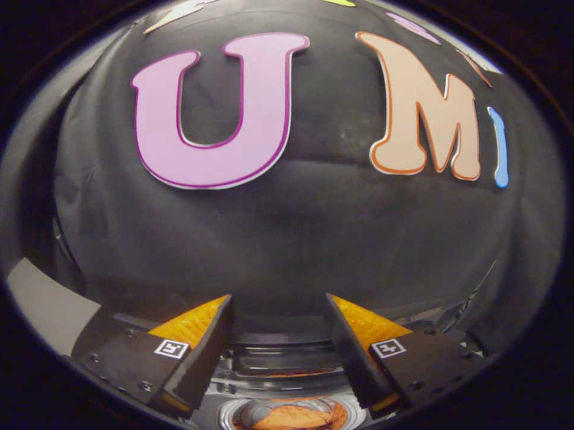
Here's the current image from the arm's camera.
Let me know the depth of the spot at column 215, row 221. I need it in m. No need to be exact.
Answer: 0.30
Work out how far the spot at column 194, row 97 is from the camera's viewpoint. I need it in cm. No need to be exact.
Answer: 21
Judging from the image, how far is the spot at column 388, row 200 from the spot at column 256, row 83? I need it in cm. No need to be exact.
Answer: 27
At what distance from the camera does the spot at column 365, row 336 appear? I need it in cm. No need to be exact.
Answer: 8
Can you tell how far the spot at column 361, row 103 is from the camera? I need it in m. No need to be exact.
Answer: 0.21
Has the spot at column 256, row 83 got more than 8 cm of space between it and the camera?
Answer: yes
